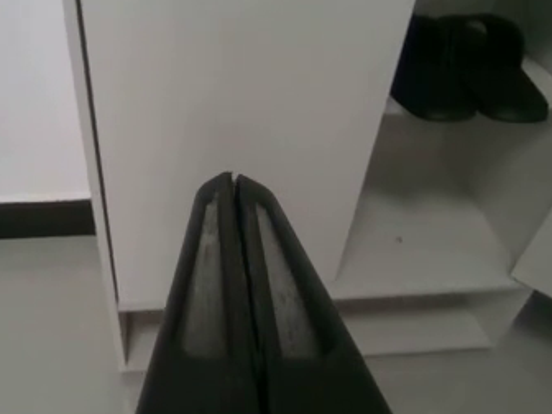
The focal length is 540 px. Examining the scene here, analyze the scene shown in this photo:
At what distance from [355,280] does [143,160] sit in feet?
1.186

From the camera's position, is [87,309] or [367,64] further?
[87,309]

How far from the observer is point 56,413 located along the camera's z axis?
0.693m

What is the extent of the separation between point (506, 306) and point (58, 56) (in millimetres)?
724

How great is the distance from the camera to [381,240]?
798 mm

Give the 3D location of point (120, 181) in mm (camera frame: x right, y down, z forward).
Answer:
(-154, -25, 511)

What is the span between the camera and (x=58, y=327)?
2.571 feet

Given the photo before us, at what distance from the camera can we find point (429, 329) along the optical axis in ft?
2.819

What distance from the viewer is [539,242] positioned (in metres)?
0.721

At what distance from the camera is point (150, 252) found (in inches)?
23.04

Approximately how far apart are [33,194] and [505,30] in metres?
0.724

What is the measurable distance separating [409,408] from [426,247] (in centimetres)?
22.8

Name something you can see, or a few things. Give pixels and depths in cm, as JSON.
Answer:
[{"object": "black slippers", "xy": [470, 69], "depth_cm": 66.4}]

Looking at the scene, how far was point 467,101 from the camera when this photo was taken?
62.5cm

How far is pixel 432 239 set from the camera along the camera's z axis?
0.813 meters

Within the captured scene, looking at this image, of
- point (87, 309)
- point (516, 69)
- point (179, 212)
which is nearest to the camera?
point (179, 212)

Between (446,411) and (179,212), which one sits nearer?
(179,212)

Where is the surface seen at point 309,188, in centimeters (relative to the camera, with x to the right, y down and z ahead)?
(3.2, -2.0, 57.7)
